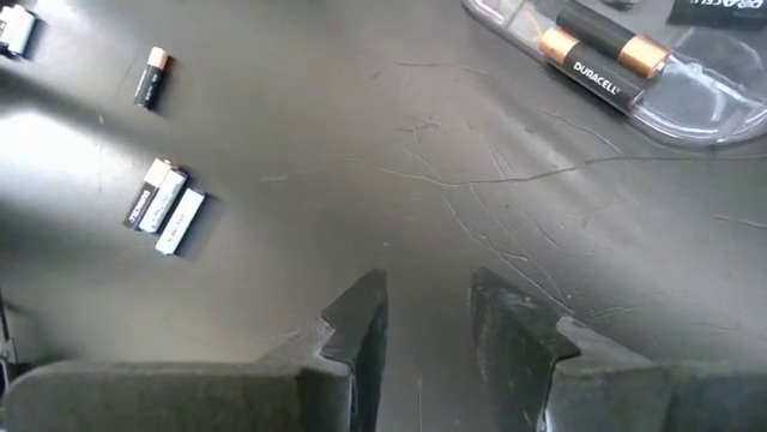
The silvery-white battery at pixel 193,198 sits 17.7 centimetres from the gripper's fingertips.
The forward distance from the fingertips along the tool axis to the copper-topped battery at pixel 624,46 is 6.6 centimetres.
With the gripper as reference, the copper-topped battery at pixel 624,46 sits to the right.
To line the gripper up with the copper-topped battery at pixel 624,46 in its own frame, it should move 8.1 centimetres right and 6.6 centimetres up.
